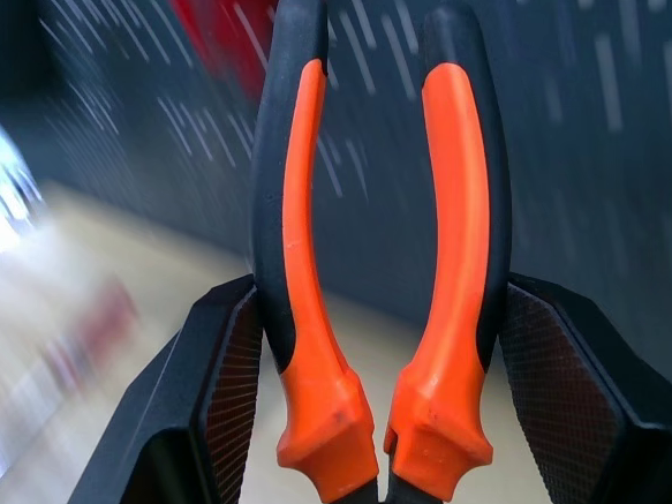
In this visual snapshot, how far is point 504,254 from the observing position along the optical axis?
0.281 feet

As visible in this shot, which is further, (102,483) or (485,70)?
(485,70)

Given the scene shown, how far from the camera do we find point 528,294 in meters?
0.080

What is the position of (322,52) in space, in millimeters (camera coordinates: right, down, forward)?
(-3, -43, 97)

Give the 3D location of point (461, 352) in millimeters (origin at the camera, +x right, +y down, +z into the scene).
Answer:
(22, 18, 81)

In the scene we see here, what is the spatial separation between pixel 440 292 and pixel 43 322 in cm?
40.0

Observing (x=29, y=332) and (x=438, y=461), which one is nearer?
(x=438, y=461)

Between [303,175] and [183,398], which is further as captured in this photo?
[303,175]

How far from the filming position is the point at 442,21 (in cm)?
9.5

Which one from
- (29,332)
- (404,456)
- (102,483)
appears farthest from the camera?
(29,332)

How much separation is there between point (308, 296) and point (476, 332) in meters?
0.031

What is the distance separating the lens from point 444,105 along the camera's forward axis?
3.61 inches

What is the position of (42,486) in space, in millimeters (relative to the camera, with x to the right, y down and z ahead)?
(-185, 147, 283)

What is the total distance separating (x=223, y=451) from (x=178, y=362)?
0.048 feet

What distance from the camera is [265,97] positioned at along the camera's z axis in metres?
0.093

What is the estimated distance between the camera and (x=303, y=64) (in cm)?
9.4

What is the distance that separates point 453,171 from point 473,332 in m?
0.031

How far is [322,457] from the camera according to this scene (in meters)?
0.078

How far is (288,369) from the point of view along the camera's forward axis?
0.268ft

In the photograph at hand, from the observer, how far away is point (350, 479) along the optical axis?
7.8 cm

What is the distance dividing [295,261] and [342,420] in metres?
0.030

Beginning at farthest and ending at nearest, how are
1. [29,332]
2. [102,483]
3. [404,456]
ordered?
[29,332], [404,456], [102,483]
